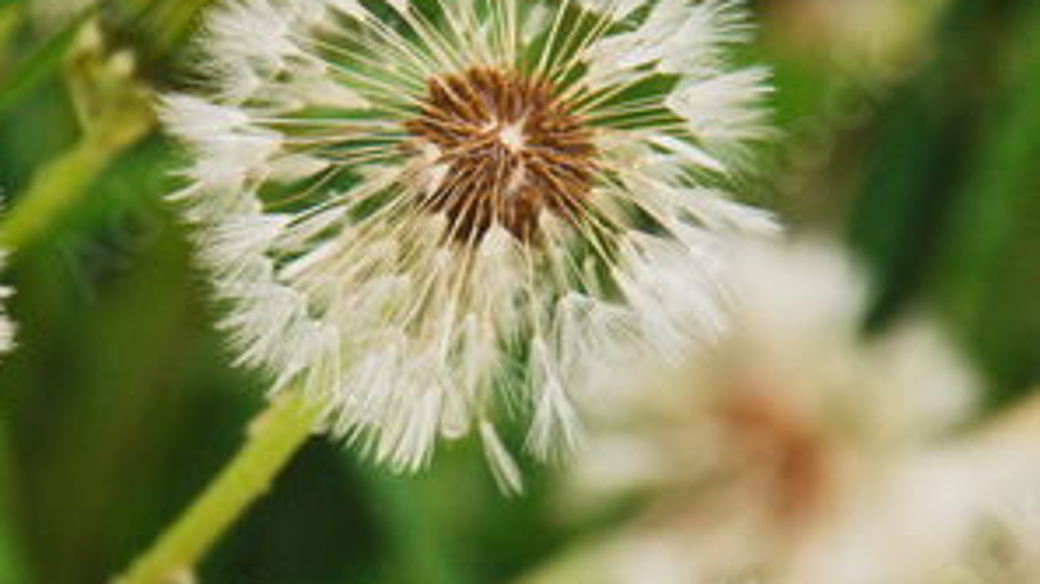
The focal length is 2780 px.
Please report the distance between the lens and the dandelion seed seen at (470, 152). A rough figure will do. Tell me briefly.
Answer: It's roughly 7 inches from the lens.
